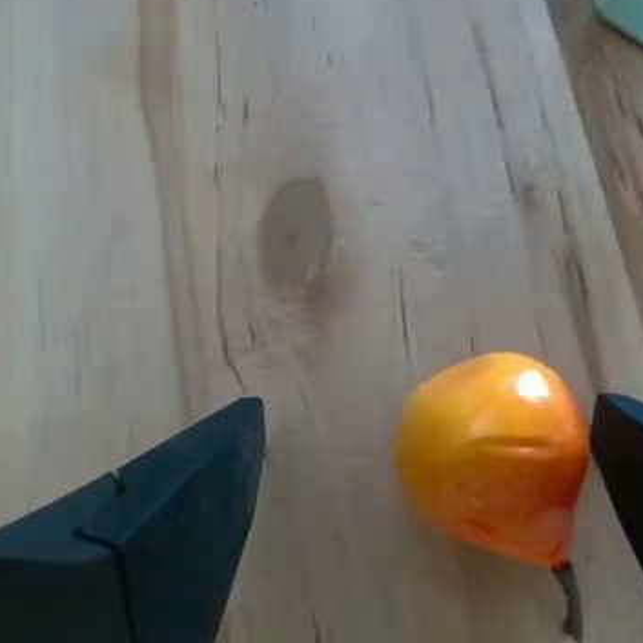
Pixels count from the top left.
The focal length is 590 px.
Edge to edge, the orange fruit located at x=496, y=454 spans 3 cm.
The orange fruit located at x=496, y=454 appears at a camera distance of 9 cm.
